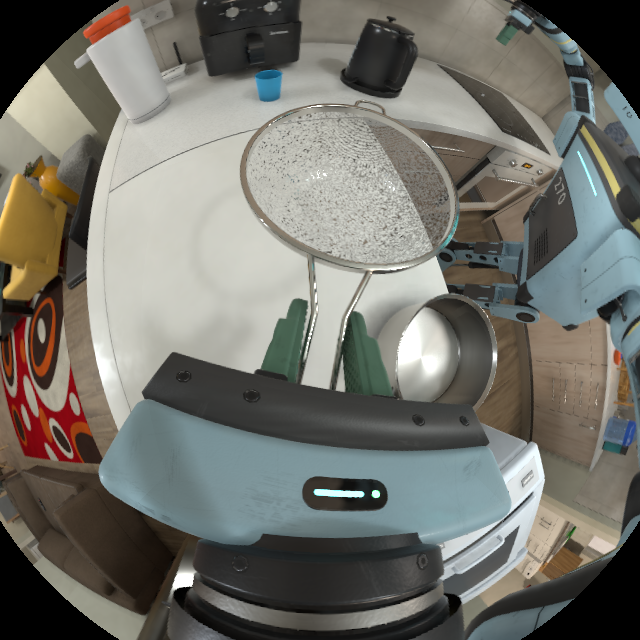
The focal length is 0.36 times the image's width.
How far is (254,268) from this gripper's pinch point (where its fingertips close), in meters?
0.212

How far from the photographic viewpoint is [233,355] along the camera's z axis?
0.312 metres

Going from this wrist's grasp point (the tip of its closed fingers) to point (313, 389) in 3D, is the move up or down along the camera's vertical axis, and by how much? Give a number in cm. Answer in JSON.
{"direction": "down", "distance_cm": 2.2}

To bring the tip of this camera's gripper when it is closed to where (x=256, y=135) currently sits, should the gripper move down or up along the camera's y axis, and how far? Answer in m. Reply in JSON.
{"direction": "up", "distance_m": 0.146}

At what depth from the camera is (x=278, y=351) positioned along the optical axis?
9.5 centimetres

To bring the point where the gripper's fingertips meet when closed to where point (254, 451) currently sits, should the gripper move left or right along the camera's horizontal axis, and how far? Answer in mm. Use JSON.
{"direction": "left", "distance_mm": 18}

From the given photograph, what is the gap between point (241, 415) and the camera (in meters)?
0.051

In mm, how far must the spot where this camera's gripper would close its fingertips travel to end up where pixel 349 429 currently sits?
102

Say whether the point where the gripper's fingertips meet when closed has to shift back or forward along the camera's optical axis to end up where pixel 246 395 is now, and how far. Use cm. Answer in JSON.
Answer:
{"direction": "back", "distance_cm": 9.6}

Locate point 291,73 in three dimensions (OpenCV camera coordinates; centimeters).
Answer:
(-8.1, -69.7, 36.6)

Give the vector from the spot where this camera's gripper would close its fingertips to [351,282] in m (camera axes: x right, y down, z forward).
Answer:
(0.044, -0.055, 0.186)

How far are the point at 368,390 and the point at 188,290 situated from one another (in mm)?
323

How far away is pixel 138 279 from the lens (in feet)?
0.983

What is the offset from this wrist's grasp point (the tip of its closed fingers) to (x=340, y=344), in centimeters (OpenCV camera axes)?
(0.8, 1.5, -2.5)

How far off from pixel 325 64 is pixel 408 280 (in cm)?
74.4

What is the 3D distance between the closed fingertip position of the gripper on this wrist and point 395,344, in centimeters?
14.3

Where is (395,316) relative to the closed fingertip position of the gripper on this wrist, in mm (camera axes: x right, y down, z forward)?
(106, -4, 166)

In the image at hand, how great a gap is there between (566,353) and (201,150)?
7.037 ft

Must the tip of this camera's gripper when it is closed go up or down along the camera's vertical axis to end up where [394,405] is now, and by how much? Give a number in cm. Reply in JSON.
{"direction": "down", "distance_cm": 2.8}

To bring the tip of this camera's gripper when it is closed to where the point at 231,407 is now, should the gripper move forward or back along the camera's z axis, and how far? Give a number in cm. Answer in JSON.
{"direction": "back", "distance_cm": 10.1}
